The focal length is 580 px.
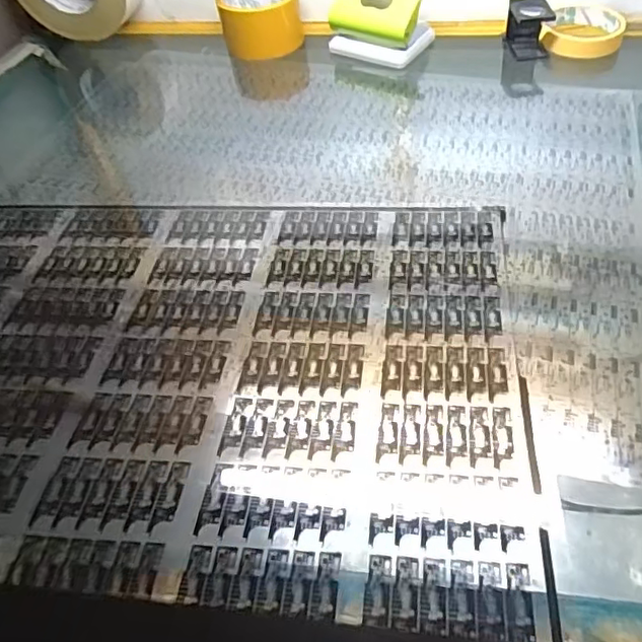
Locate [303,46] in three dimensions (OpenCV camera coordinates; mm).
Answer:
(-21, -333, 680)

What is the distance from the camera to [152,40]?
2.564 ft

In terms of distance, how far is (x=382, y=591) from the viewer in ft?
0.920

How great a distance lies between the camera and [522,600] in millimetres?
268

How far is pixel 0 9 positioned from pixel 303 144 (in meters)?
0.679

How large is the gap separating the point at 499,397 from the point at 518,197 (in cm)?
19.0

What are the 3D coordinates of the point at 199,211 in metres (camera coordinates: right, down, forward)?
(-0.099, -0.091, 0.482)

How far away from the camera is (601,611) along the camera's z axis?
0.892 ft

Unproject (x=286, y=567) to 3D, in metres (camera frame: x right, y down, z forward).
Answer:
(-0.015, 0.118, 0.295)

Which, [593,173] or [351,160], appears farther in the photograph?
[351,160]

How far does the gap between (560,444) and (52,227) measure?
1.362ft

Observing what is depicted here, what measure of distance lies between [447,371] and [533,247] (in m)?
0.129

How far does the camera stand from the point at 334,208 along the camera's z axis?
0.469m

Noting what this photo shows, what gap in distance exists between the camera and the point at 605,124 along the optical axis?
0.500m

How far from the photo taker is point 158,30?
743 millimetres

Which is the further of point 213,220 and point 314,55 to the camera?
point 314,55

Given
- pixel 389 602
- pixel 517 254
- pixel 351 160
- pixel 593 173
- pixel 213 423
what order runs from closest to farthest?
1. pixel 389 602
2. pixel 213 423
3. pixel 517 254
4. pixel 593 173
5. pixel 351 160

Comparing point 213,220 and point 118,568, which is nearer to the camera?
point 118,568

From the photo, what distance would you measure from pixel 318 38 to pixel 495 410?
553 mm

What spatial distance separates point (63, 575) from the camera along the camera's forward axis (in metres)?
0.312

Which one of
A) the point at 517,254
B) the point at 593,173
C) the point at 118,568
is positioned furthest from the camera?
the point at 593,173

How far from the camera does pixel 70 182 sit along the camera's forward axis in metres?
0.532

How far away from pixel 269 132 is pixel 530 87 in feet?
1.055
